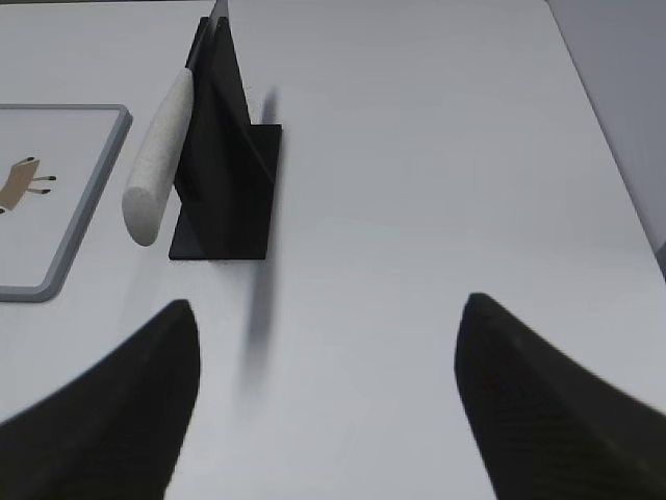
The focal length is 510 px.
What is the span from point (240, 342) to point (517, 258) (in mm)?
220

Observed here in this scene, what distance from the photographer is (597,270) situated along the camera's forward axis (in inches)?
15.35

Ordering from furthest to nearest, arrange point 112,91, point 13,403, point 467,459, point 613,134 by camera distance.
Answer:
point 112,91, point 613,134, point 13,403, point 467,459

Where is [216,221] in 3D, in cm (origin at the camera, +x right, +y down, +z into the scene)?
(-8.9, -0.7, 38.3)

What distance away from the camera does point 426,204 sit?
0.435 m

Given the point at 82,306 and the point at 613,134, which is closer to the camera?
the point at 82,306

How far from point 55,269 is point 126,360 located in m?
0.363

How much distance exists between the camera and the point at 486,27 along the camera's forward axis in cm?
58.3

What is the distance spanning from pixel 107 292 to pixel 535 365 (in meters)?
0.376

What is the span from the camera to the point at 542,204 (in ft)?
1.408

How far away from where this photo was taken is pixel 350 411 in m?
0.335

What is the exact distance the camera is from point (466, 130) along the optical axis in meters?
0.486

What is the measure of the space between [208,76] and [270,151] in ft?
0.416

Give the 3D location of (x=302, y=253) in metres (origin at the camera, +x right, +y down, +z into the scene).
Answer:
(-0.026, 0.018, 0.410)

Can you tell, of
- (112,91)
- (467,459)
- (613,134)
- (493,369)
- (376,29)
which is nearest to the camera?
(493,369)

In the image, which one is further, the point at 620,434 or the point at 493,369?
the point at 493,369

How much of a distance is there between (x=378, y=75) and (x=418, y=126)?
8.7cm

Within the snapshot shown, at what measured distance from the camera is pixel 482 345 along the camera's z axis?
0.102m

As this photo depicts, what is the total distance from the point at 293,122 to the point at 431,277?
215 mm

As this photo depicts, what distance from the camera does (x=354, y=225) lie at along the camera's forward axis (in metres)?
0.425

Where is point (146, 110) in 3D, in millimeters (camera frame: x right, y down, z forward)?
(-192, -122, 521)

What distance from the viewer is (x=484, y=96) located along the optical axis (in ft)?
1.686

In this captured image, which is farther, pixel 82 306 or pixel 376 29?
pixel 376 29
